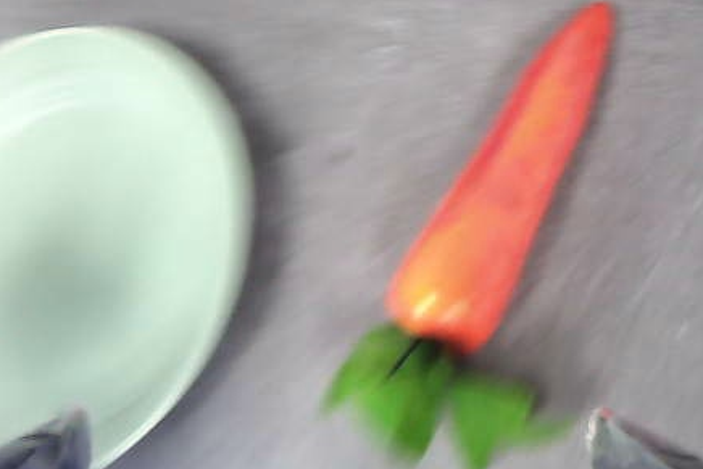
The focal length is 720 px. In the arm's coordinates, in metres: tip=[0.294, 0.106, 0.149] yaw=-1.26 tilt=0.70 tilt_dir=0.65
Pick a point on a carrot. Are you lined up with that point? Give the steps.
Carrot: pixel (510, 187)
Spot straight below the gripper: (444, 466)
Error right in the image ≈ 0.030 m
Error up in the image ≈ 0.092 m
Image right, in the arm's axes = (cos(yaw), sin(yaw)) = (cos(-1.26), sin(-1.26)) = (0.306, -0.952)
Image up, in the arm's axes = (-sin(yaw), cos(yaw)) = (0.952, 0.306)
Move = error right × image right + error up × image up = 0.030 × (0.306, -0.952) + 0.092 × (0.952, 0.306) = (0.097, 0.000) m
New position = tip + move = (0.294, 0.106) + (0.097, 0.000) = (0.391, 0.106) m
Length of the move = √(0.097² + 0.000²) = 0.097 m
Lined up (within 0.02 m)? 0.097 ≥ 0.02, so no
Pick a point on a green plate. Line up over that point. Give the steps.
Green plate: pixel (34, 244)
Spot straight below the gripper: (444, 466)
Error right in the image ≈ -0.187 m
Error up in the image ≈ 0.100 m
Image right, in the arm's axes = (cos(yaw), sin(yaw)) = (cos(-1.26), sin(-1.26)) = (0.306, -0.952)
Image up, in the arm's axes = (-sin(yaw), cos(yaw)) = (0.952, 0.306)
Move = error right × image right + error up × image up = -0.187 × (0.306, -0.952) + 0.100 × (0.952, 0.306) = (0.038, 0.209) m
New position = tip + move = (0.294, 0.106) + (0.038, 0.209) = (0.332, 0.315) m
Length of the move = √(0.038² + 0.209²) = 0.212 m
Lined up before moving (within 0.02 m)? 0.212 ≥ 0.02, so no
